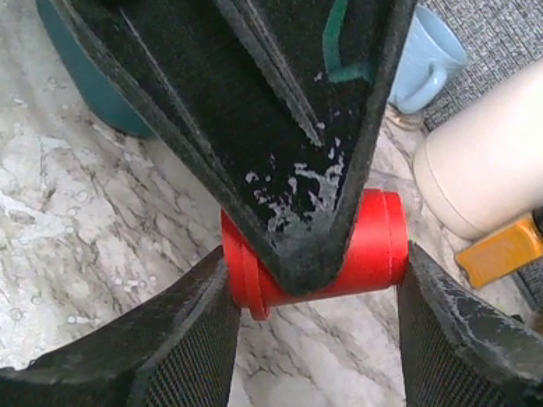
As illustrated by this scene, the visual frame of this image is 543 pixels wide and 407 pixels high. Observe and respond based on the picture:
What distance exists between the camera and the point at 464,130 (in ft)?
1.80

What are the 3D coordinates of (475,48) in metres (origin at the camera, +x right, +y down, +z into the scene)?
(0.256, -0.196, 0.663)

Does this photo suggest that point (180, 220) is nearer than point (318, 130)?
No

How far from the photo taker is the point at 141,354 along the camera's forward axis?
7.9 centimetres

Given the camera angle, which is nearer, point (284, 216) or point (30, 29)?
point (284, 216)

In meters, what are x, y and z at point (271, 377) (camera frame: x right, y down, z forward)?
(0.001, 0.113, 0.361)

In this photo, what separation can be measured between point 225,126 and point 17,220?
0.815 feet

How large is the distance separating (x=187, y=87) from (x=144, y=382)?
5.7 cm

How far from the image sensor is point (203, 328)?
10.0 centimetres

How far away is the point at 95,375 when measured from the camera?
67 millimetres

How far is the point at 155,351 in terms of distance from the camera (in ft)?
0.26

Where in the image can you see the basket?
[88, 67]

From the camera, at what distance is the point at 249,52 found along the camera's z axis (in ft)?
0.33

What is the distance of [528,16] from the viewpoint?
24.11 inches

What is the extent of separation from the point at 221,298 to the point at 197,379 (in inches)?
0.92

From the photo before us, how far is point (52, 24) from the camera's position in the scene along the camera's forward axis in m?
0.38

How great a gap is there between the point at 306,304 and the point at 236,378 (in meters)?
0.09

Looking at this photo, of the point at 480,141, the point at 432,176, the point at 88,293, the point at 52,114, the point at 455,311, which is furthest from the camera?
the point at 432,176
